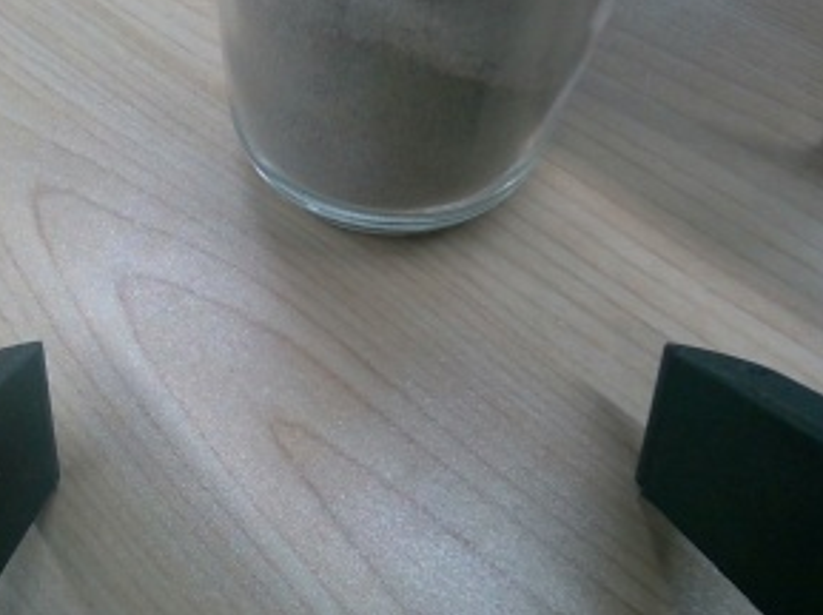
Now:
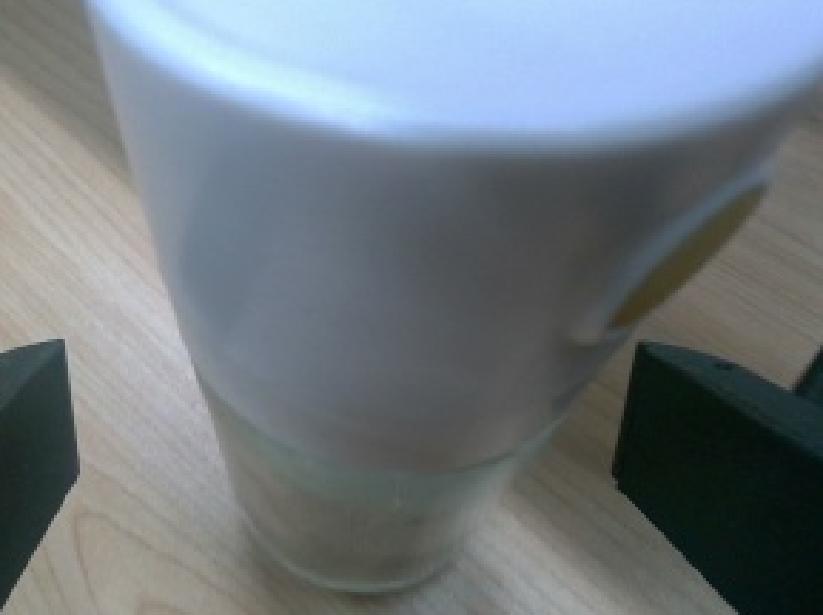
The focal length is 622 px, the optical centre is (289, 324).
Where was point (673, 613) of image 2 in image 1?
[768, 267]
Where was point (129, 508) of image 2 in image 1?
[101, 181]
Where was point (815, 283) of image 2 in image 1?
out of view
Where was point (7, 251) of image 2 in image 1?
out of view
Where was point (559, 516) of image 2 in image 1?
[628, 177]
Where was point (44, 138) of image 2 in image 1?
out of view
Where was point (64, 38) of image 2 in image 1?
out of view
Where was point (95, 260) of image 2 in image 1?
out of view
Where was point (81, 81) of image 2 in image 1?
out of view
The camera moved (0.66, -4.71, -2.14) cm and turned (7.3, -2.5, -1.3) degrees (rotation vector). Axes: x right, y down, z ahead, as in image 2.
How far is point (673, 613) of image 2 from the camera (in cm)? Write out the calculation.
In image 1: (768, 267)
Lens distortion: small
Without the rotation = (768, 267) rotated by (-7.3, 2.5, 1.3) degrees = (812, 357)
Parallax in y = 357 - 613 = -256 px
Pixels from centre = 357 - 324 = 33 px
Depth = (focal length * move down - pixels from centre * move ahead) / parallax = (622 * (-4.71) - 33 * (-2.14)) / (-256) = (-2929.62 - (-70.62)) / (-256) = -2859 / (-256) = 11.2 cm
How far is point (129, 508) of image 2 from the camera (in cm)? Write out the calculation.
In image 1: (101, 181)
Lens distortion: small
Without the rotation = (101, 181) rotated by (-7.3, 2.5, 1.3) degrees = (136, 260)
Parallax in y = 260 - 508 = -248 px
Pixels from centre = 260 - 324 = -64 px
Depth = (focal length * move down - pixels from centre * move ahead) / parallax = (622 * (-4.71) - (-64) * (-2.14)) / (-248) = (-2929.62 - 136.96) / (-248) = -3066.58 / (-248) = 12.4 cm
